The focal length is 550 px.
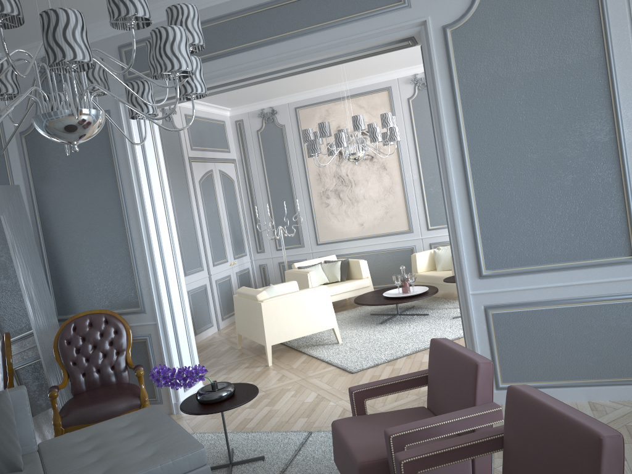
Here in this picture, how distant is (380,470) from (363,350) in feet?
8.68

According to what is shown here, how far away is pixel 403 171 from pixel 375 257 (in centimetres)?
115

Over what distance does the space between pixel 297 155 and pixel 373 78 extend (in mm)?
1383

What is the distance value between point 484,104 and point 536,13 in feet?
1.74

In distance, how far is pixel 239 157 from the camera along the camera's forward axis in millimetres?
7518

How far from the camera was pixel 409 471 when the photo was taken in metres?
1.76

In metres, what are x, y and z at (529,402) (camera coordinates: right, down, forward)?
(0.66, 0.54, 1.69)

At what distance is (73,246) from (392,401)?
2519mm

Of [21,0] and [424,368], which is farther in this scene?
[424,368]

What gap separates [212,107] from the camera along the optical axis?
7012 millimetres

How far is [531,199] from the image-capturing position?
3.01 m

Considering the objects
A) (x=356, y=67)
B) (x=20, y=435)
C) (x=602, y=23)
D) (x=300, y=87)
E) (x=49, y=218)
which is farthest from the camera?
(x=300, y=87)

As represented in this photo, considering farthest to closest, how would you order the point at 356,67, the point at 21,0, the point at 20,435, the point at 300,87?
the point at 300,87, the point at 356,67, the point at 21,0, the point at 20,435

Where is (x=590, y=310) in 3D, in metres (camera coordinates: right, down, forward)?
(1.49, 0.45, 2.97)

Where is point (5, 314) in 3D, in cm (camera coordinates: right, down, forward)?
(-206, 58, 364)

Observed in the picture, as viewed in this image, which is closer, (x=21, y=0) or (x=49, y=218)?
(x=21, y=0)

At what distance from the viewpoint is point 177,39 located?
167 centimetres

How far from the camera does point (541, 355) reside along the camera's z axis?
10.1ft

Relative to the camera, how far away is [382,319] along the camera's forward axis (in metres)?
5.66

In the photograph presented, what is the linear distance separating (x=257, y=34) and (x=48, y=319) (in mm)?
2481

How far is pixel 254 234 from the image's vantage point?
755 cm

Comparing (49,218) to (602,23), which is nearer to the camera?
(602,23)

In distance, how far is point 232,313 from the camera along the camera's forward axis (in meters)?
6.85
